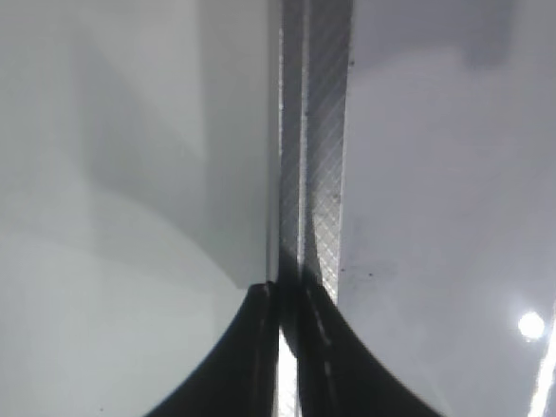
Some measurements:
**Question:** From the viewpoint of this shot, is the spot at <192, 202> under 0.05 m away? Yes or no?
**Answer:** no

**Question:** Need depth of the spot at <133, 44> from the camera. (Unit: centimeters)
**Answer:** 10.2 cm

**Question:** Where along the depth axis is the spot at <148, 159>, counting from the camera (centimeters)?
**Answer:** 11.2 cm

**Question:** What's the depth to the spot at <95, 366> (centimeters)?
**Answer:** 13.4 cm

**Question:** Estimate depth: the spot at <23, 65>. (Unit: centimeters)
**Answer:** 10.3 cm

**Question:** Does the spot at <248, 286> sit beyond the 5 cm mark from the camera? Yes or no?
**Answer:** yes

